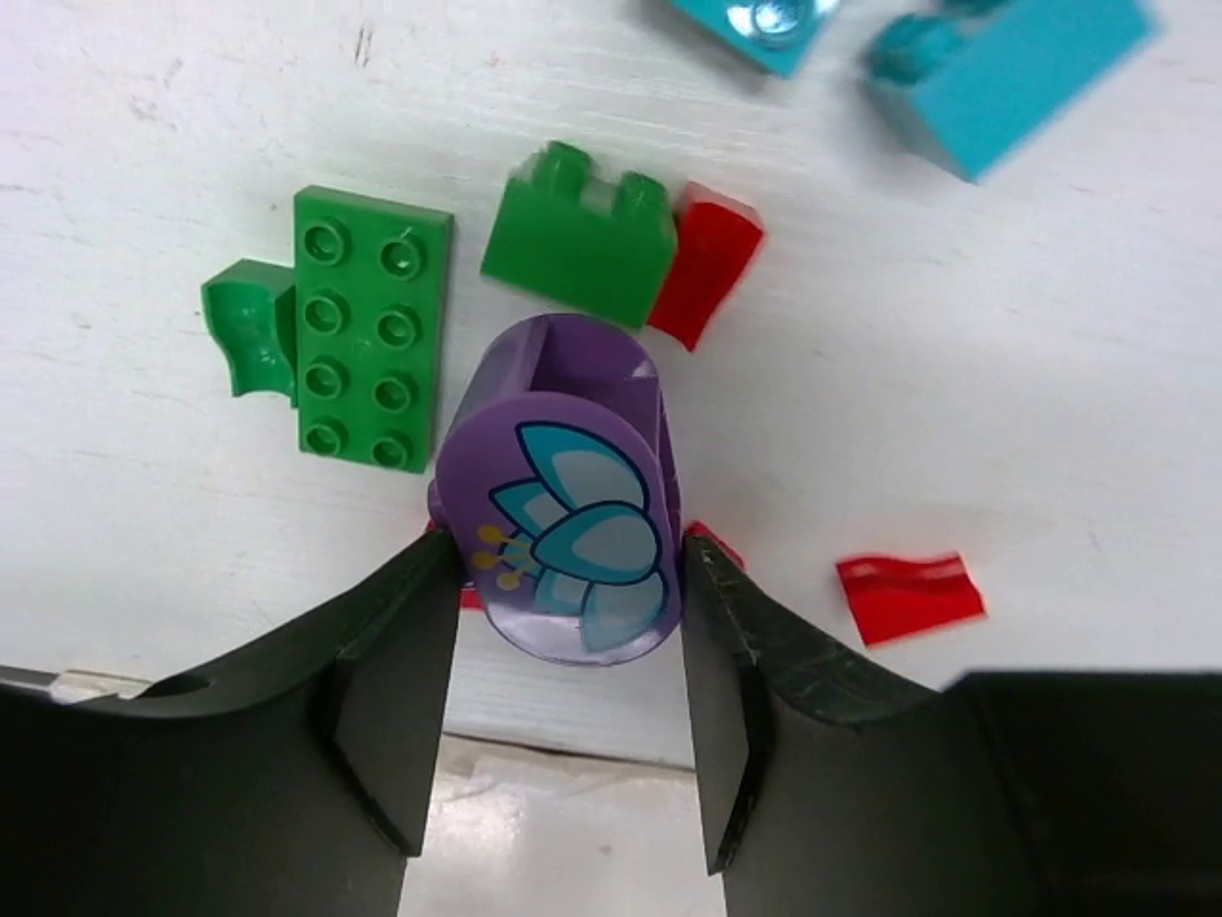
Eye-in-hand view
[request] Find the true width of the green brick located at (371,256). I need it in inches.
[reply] approx. 1.2 in
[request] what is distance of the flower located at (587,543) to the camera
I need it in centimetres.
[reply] approx. 13.2 cm
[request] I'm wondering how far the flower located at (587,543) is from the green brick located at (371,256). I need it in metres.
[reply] approx. 0.078 m
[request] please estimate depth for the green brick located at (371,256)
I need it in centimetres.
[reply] approx. 15.8 cm
